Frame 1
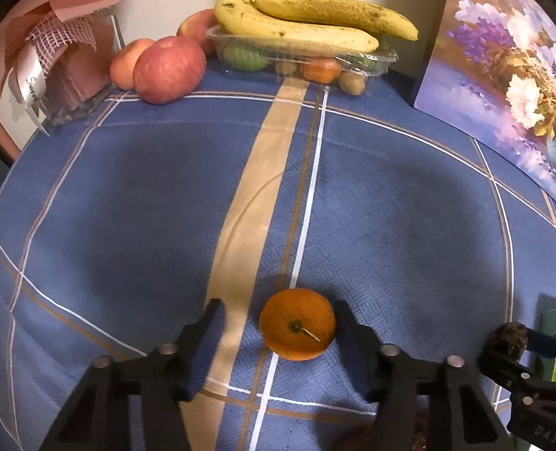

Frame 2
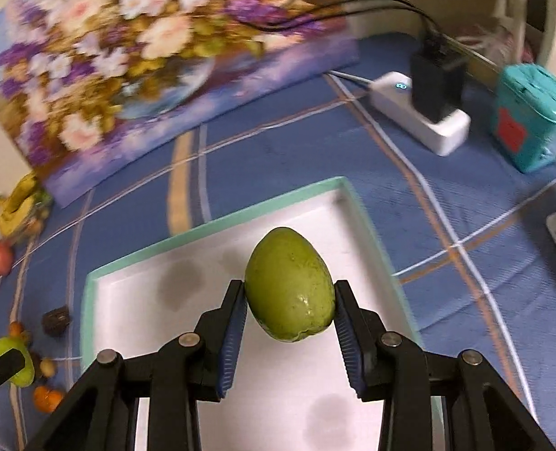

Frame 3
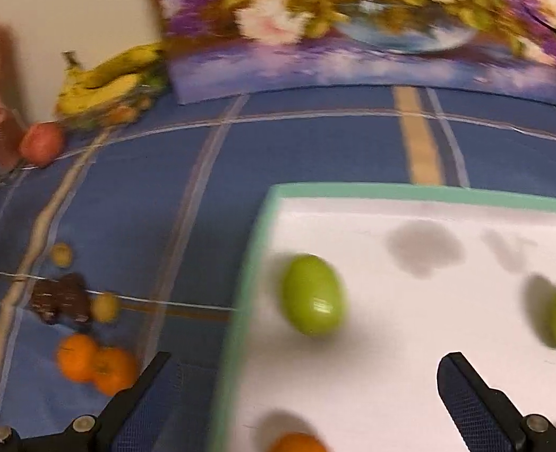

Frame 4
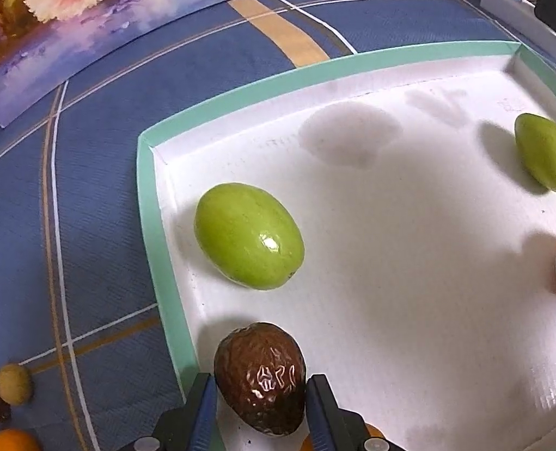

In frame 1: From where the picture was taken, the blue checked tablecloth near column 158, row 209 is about fourteen centimetres away.
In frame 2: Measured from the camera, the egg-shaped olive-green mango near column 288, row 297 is ten centimetres away.
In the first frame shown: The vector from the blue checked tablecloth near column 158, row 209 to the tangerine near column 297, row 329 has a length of twelve centimetres.
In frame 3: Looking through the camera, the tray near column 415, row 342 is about eighteen centimetres away.
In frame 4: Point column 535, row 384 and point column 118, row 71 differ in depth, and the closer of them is point column 535, row 384.
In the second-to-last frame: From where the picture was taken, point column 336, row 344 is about nineteen centimetres away.
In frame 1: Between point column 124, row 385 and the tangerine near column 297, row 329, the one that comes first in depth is point column 124, row 385.
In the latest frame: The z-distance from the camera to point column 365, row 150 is eighteen centimetres.
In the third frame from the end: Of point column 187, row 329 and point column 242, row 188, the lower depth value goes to point column 187, row 329.
